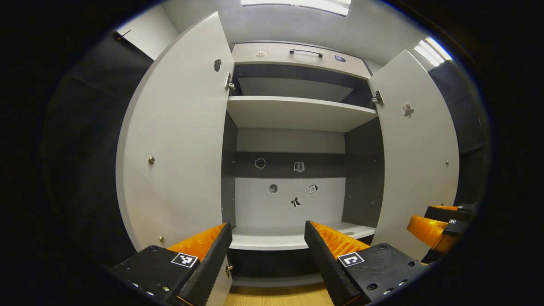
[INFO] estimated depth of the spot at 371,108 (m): 0.350
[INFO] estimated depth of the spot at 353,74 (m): 0.309
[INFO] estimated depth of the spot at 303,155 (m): 0.553
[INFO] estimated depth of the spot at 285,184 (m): 0.535
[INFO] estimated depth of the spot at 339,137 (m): 0.565
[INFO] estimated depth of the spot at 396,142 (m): 0.260
